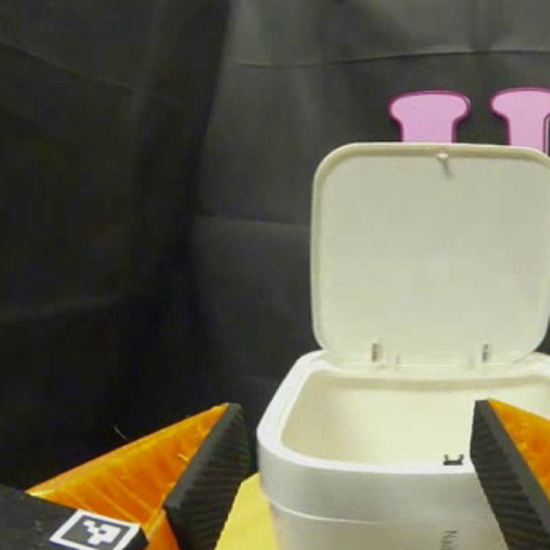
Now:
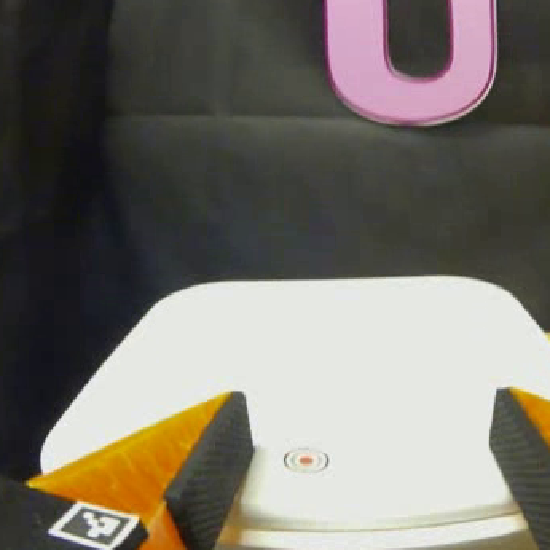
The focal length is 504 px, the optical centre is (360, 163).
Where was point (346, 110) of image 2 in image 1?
hidden
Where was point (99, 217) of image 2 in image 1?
[181, 303]
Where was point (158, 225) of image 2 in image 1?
[237, 318]
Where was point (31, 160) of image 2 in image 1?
[133, 245]
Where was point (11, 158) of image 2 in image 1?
[118, 241]
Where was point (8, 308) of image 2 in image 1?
[95, 371]
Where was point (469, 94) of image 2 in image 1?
hidden
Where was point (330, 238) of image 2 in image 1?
hidden
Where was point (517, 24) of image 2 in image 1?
out of view
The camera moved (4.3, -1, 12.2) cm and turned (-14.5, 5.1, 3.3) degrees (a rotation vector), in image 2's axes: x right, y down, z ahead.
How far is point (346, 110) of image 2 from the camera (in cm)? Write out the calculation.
Same point in image 1: hidden, so can't triangulate
Depth by eye ~ 82.2 cm
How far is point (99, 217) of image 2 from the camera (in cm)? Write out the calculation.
Same point in image 1: (181, 303)
Lens distortion: too large to triangulate
Depth by eye ~ 81.5 cm
